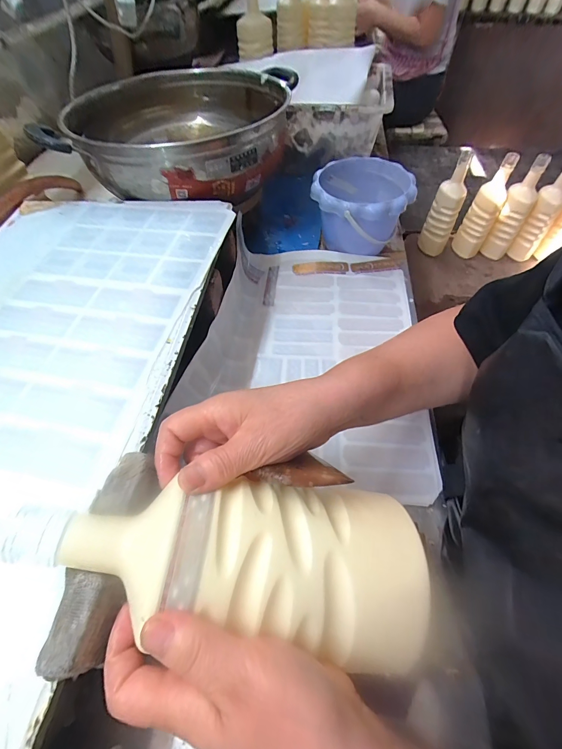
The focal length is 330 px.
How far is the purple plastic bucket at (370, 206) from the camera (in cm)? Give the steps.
Opposite edges: (310, 195), (416, 195)
Physical size: about 17.2 cm
Apparent size = 416 - 310 = 106 px
Distance = focal length * physical size / apparent size = 330 * 17.2 / 106 = 53.5 cm
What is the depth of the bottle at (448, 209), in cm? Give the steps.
Opposite edges: (470, 147), (426, 255)
Physical size: about 32.2 cm
Apparent size = sqrt((470 - 426)^2 + (255 - 147)^2) = 117 px
Distance = focal length * physical size / apparent size = 330 * 32.2 / 117 = 90.8 cm
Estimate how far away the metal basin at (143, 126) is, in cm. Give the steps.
Opposite edges: (27, 126), (287, 135)
Physical size: about 39.6 cm
Apparent size = sqrt((287 - 27)^2 + (135 - 126)^2) = 260 px
Distance = focal length * physical size / apparent size = 330 * 39.6 / 260 = 50.3 cm
